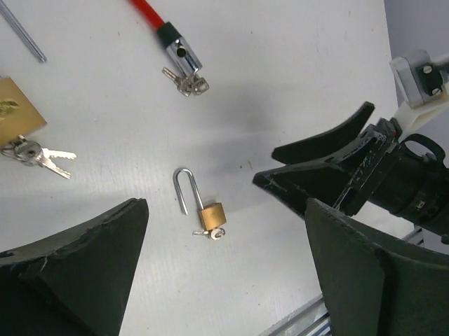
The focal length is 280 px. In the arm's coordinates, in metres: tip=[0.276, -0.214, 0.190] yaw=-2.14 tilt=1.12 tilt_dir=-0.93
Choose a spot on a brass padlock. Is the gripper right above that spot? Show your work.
Brass padlock: at (21, 118)
Going straight down, the gripper lands at: (132, 204)
Gap right in the picture: about -0.099 m
Gap up in the picture: about 0.070 m
Picture right, in the arm's axes = (cos(yaw), sin(yaw)) = (cos(-2.14), sin(-2.14)) = (-0.539, -0.842)
Picture up, in the arm's axes = (-sin(yaw), cos(yaw)) = (0.842, -0.539)
Move = gap right * picture right + gap up * picture up = -0.099 * (-0.539, -0.842) + 0.070 * (0.842, -0.539) = (0.112, 0.046) m
Goal = tip + move = (0.276, -0.214) + (0.112, 0.046) = (0.388, -0.168) m
Length of the move = sqrt(0.112^2 + 0.046^2) = 0.121 m
Lined up (within 0.02 m)? 0.121 >= 0.02, so no
